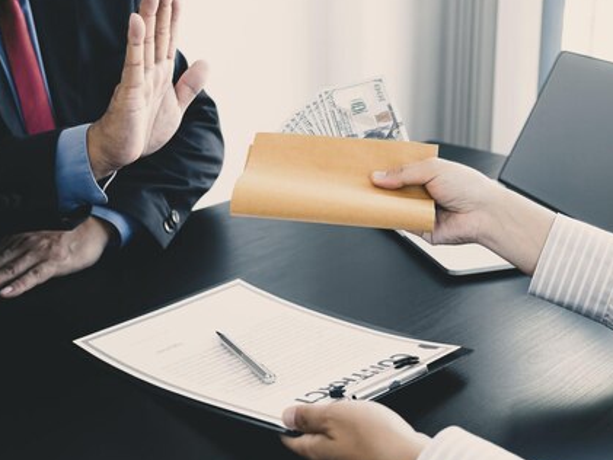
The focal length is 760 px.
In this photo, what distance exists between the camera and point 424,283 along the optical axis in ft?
3.59

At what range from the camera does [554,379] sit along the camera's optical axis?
2.80 ft

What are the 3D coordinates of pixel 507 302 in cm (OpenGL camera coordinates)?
(28, -10, -103)

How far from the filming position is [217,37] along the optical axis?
2.50 meters

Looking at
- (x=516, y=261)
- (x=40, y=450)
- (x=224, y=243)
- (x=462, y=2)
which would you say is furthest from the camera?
(x=462, y=2)

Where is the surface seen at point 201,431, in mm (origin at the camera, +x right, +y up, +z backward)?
(-107, -206, -785)

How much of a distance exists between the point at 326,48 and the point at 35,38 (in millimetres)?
1491

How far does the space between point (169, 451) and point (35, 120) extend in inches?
33.3

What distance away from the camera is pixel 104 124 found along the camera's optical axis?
1.13 metres

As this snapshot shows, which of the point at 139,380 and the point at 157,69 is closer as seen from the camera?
the point at 139,380

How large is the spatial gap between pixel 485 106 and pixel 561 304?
1.64 m

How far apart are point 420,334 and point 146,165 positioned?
0.65 meters

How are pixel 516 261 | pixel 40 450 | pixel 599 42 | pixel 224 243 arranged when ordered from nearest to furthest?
pixel 40 450, pixel 516 261, pixel 224 243, pixel 599 42

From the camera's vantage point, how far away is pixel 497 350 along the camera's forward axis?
91cm

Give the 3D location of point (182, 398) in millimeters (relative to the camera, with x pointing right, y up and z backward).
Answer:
(-132, -180, -821)

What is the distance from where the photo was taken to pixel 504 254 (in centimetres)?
104

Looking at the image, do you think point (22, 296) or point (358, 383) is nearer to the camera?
point (358, 383)

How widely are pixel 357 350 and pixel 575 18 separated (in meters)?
1.71

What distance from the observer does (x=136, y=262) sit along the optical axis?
3.93ft

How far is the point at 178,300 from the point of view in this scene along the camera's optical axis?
104 cm

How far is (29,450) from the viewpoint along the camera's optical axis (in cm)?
76

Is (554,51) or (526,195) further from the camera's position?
(554,51)

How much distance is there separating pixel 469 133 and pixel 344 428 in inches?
81.6
